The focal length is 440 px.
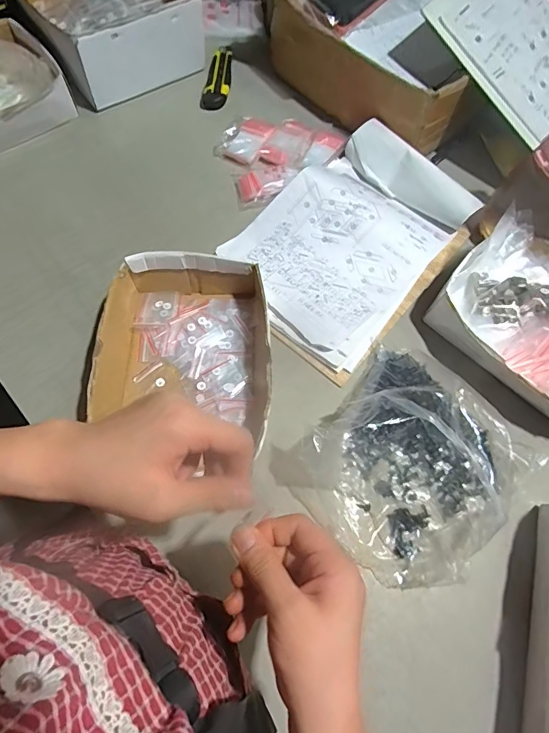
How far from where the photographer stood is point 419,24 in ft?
2.154

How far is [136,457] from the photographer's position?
268 millimetres

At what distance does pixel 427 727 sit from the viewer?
412mm

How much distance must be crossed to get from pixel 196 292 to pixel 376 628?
16.74 inches

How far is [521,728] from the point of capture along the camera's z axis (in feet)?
1.331

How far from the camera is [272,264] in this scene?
58.6cm

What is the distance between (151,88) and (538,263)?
25.01 inches

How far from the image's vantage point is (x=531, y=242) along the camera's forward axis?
573 mm

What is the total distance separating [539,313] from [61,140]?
2.328ft

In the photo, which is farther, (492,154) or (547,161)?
(492,154)

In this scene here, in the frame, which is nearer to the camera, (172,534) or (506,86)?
(172,534)

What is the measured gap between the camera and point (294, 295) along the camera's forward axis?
57.1 centimetres

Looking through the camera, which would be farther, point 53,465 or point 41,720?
point 53,465

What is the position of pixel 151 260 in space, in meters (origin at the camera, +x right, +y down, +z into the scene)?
(-0.143, -0.123, 0.510)

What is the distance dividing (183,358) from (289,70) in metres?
0.519

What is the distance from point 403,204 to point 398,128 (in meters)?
0.109

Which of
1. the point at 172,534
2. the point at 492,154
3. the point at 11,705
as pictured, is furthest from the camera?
the point at 492,154

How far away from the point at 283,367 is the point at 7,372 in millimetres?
329

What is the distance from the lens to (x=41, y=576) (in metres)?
0.250

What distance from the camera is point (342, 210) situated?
585mm

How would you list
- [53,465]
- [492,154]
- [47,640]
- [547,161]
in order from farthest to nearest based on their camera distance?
[492,154] → [547,161] → [53,465] → [47,640]

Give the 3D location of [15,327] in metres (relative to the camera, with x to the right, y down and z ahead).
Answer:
(-0.314, -0.047, 0.533)

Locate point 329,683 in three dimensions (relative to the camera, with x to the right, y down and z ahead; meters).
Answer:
(0.031, 0.178, 0.247)
